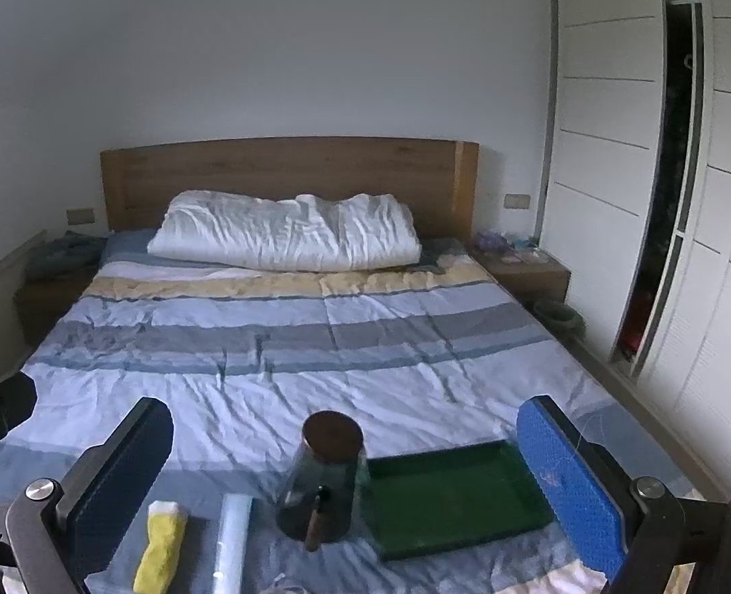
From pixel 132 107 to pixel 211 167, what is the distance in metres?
0.512

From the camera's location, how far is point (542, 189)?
229.7cm

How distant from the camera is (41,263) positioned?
1.582 meters

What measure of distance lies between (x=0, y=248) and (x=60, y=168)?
51.7cm

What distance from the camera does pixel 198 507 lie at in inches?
26.23

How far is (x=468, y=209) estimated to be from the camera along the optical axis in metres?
2.156

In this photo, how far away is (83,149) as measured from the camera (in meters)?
1.631

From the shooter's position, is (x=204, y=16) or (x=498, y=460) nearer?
(x=498, y=460)

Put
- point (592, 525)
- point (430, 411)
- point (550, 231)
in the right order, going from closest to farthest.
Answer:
point (592, 525), point (430, 411), point (550, 231)

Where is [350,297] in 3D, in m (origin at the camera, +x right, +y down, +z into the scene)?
(-0.055, 0.001, 1.525)

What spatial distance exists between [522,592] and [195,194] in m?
1.806

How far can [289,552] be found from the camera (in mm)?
607

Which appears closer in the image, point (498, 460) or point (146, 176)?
point (498, 460)

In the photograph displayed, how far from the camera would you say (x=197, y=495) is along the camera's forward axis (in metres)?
0.692

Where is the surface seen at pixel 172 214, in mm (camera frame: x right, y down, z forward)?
(-797, -336, 1590)

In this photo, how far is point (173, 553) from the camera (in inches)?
21.13

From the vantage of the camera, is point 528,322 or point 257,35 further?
point 257,35

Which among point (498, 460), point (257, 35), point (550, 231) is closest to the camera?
point (498, 460)

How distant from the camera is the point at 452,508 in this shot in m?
0.713

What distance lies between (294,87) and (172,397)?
149.7 centimetres

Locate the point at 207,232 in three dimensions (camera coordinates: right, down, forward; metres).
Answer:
(-0.622, -0.253, 1.571)

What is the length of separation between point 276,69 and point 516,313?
1497mm

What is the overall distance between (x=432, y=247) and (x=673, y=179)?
120.4 centimetres
